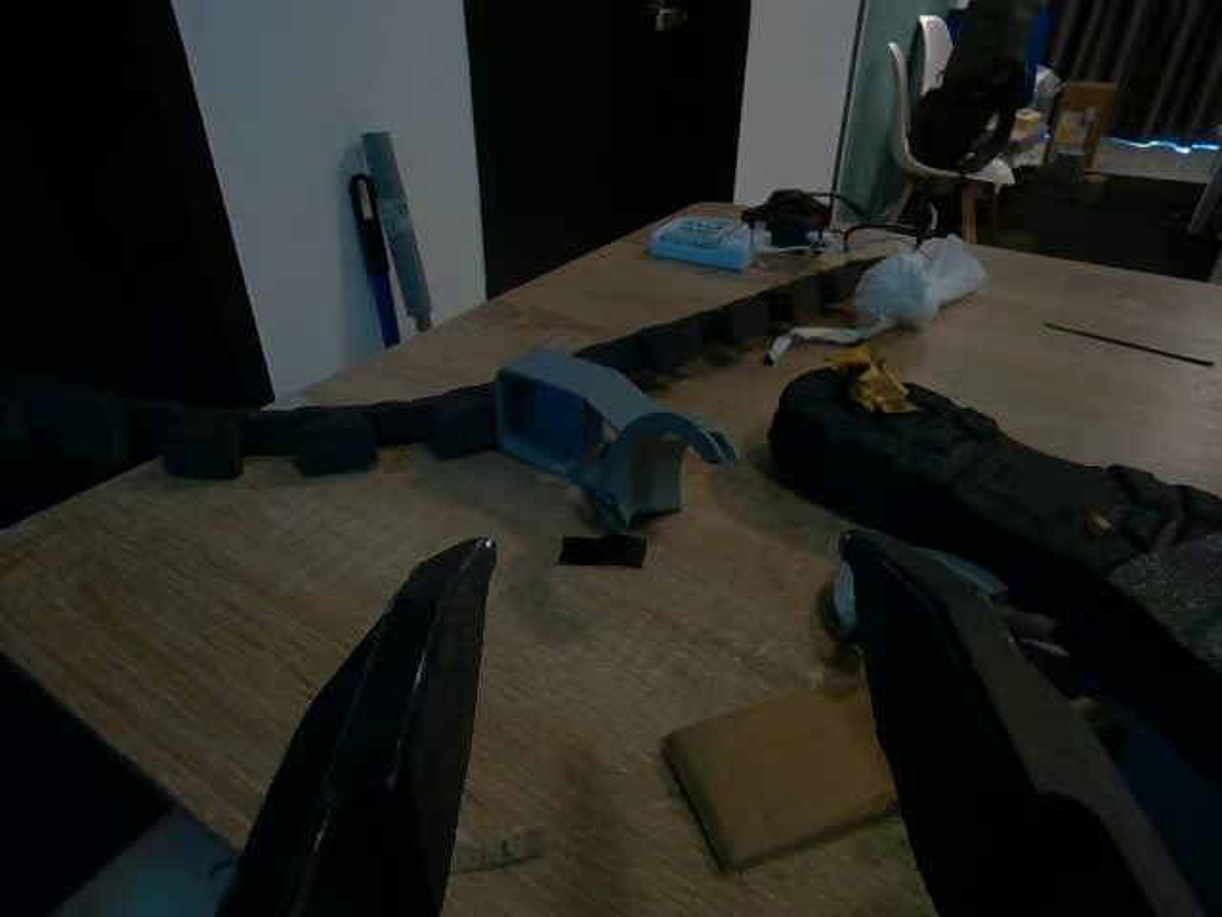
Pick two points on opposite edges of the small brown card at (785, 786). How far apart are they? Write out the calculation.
Actual size ≈ 4.4 cm
Opposite edges: (758, 703), (805, 845)
Size in pixels = √((805 − 758)² + (845 − 703)²) = 150 px
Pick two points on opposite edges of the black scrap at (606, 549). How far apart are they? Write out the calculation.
Actual size ≈ 3.3 cm
Opposite edges: (562, 548), (646, 551)
Size in pixels = √((646 − 562)² + (551 − 548)²) = 84 px
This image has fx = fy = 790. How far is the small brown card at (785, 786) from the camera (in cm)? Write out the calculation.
Depth = focal length × actual size / size in pixels = 790 × 4.4 / 150 = 23.2 cm
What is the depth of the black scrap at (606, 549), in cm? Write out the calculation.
Depth = focal length × actual size / size in pixels = 790 × 3.3 / 84 = 31.0 cm
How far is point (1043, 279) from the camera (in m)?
0.60
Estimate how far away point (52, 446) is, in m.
0.36
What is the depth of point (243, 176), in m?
0.70
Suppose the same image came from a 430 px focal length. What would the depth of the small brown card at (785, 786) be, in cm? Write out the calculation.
Depth = focal length × actual size / size in pixels = 430 × 4.4 / 150 = 12.6 cm
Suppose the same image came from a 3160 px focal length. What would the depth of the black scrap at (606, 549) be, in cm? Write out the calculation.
Depth = focal length × actual size / size in pixels = 3160 × 3.3 / 84 = 124.1 cm
